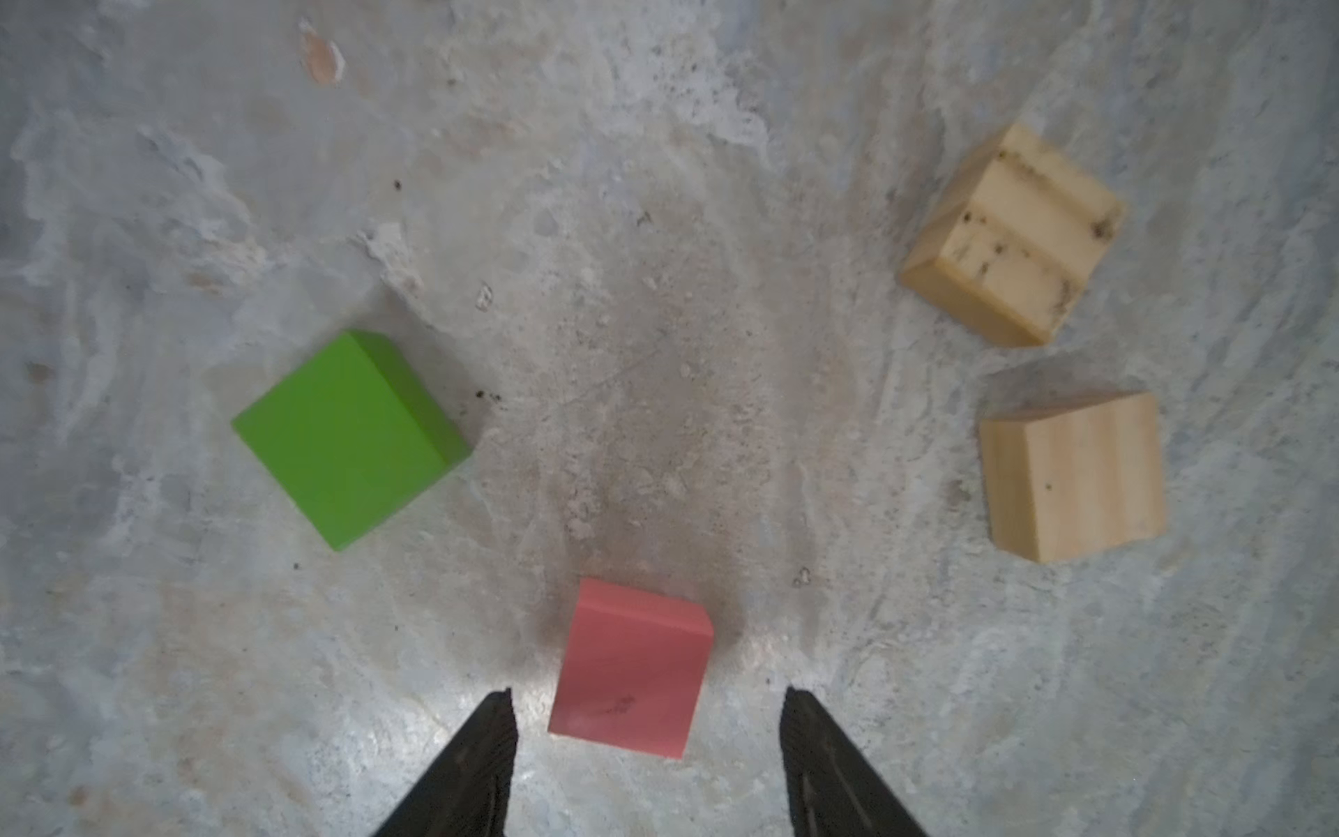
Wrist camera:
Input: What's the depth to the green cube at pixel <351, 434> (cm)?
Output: 9.1 centimetres
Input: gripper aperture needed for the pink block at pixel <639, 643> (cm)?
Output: 3.0 centimetres
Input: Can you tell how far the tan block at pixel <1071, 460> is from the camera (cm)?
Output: 10.0 centimetres
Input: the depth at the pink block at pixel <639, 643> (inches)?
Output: 3.9 inches
